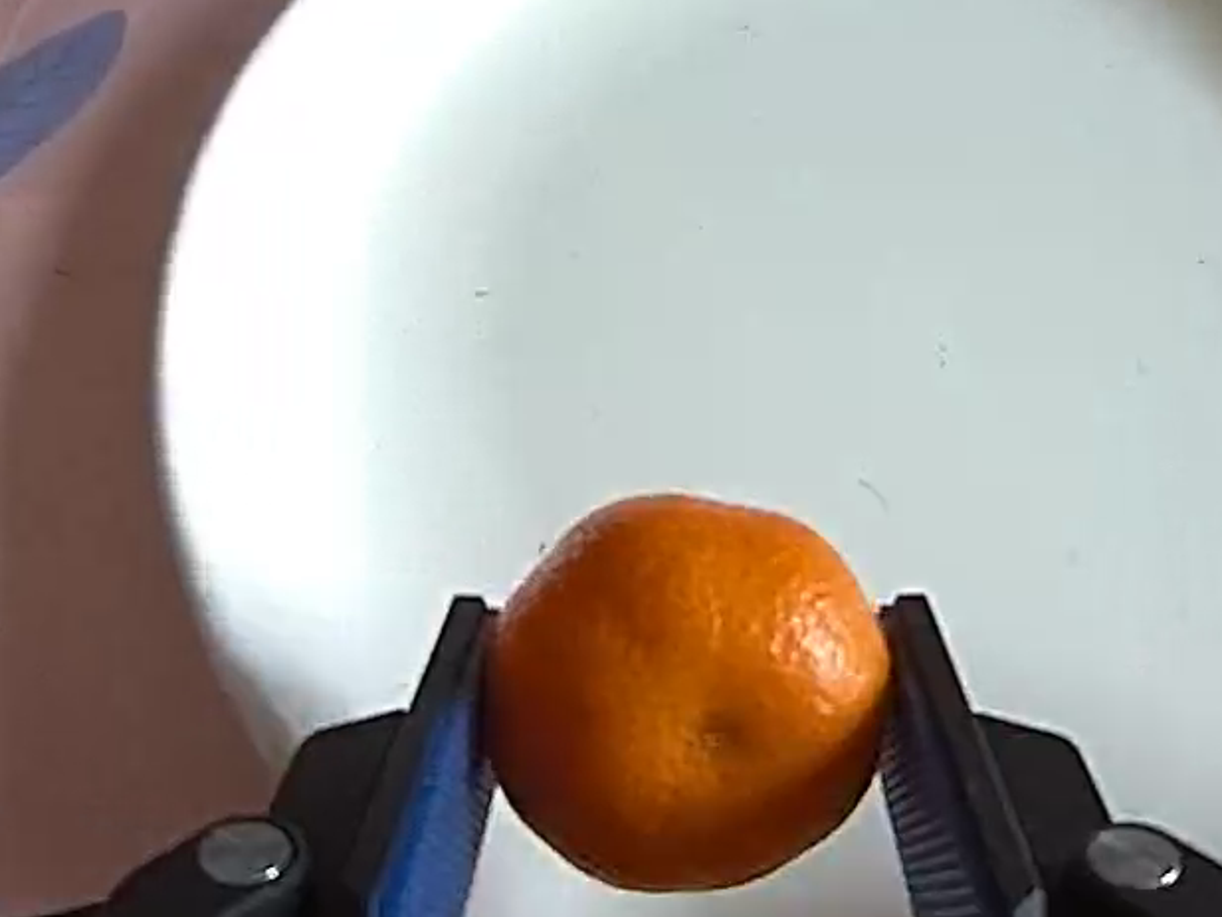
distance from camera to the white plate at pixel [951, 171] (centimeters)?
21.8 cm
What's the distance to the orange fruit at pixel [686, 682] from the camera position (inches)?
3.9 in
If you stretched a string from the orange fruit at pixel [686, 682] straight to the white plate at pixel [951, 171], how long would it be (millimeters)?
140 mm
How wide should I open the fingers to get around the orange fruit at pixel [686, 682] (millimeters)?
35 mm
